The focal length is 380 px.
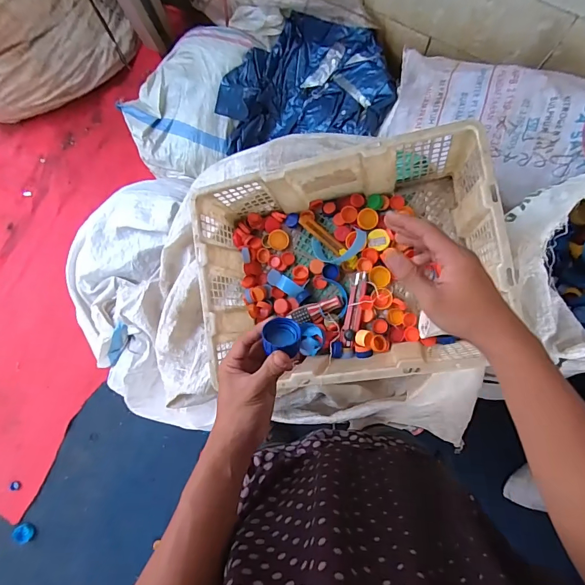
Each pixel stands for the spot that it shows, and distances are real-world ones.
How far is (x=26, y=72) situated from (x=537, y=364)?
1.82 m

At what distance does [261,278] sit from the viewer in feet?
2.60

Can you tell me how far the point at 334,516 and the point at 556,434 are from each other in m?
0.21

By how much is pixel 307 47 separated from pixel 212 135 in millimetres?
416

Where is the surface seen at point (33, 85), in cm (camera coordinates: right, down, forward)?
(-98.6, -78.6, 144.7)

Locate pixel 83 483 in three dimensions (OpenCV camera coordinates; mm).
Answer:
(-790, 721, 1441)

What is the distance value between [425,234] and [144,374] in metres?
0.91

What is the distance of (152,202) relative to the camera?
0.99m

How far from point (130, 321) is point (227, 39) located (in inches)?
36.88

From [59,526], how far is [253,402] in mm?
1526

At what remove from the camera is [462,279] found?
353 mm

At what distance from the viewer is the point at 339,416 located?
0.76 meters

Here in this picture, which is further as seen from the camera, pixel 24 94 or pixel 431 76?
pixel 24 94

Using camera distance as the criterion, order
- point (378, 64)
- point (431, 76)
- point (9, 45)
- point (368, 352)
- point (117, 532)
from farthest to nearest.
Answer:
point (117, 532) > point (9, 45) > point (378, 64) > point (431, 76) > point (368, 352)

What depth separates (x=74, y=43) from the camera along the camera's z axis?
1.42 m

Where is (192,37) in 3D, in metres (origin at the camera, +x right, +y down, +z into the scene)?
(-0.323, -0.822, 1.228)

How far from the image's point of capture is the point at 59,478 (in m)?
1.42

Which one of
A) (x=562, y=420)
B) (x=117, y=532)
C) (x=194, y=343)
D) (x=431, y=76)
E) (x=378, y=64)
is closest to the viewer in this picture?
(x=562, y=420)

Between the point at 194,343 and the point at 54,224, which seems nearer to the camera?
the point at 194,343

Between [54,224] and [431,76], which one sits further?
[54,224]

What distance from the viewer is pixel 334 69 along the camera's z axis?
1209mm

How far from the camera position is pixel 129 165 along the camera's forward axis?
5.549 ft

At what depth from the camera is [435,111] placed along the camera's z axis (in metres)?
0.90
